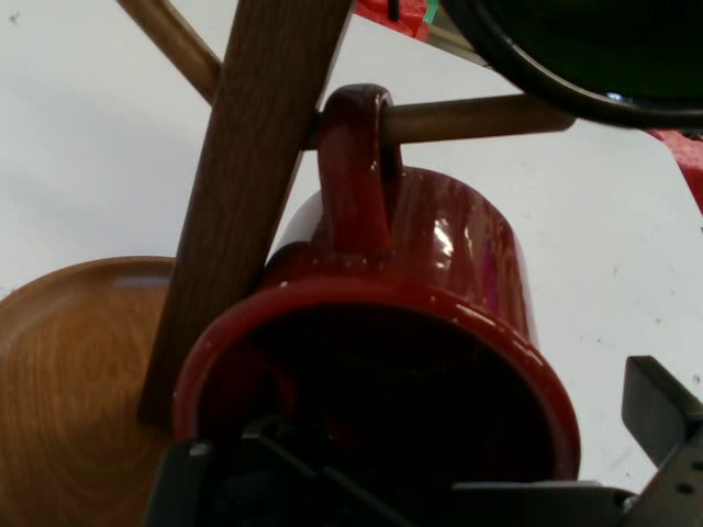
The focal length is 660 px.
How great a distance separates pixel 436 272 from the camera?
0.15m

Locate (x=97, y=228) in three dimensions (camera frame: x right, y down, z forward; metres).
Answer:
(-0.123, -0.016, 0.323)

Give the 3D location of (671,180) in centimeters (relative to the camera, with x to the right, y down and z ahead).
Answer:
(30.2, -7.8, 63.3)

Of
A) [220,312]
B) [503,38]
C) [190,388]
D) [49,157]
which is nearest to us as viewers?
[503,38]

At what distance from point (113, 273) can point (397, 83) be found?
39.0cm

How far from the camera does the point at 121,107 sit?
41.3 cm

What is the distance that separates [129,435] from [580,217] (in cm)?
39.0

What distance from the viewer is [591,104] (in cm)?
10.9

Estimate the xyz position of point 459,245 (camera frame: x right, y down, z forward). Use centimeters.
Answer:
(2.7, -0.4, 16.7)

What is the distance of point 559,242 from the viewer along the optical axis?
470mm

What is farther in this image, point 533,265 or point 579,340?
point 533,265

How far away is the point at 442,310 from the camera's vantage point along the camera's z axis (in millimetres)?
139

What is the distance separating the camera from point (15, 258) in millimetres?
292

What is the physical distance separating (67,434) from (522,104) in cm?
17.2

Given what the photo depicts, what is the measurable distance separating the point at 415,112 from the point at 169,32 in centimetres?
6.1

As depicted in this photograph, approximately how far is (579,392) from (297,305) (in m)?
0.25

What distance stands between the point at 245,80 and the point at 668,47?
0.276 ft

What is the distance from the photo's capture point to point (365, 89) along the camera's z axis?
0.16 m

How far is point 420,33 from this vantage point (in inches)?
36.99

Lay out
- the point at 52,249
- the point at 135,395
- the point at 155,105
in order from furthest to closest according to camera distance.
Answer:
the point at 155,105
the point at 52,249
the point at 135,395

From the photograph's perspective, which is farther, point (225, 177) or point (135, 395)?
point (135, 395)

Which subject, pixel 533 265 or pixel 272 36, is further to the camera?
pixel 533 265

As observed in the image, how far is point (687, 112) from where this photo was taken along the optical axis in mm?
108
